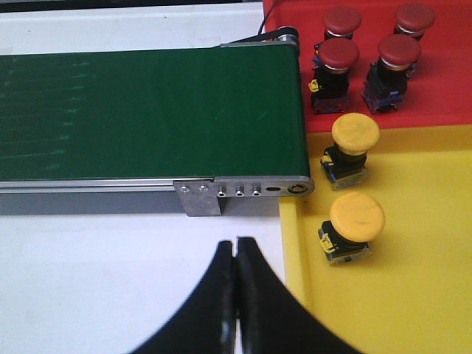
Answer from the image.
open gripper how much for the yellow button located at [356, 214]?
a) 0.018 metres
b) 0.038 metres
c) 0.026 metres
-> b
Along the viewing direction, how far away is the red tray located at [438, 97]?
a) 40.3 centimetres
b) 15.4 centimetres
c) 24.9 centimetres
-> a
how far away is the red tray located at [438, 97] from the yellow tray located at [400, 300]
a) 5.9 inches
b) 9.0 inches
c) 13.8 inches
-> b
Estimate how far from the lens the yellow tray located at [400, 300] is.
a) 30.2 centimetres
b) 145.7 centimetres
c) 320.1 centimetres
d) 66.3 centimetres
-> a
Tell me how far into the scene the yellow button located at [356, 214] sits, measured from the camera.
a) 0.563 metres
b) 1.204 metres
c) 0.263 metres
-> c
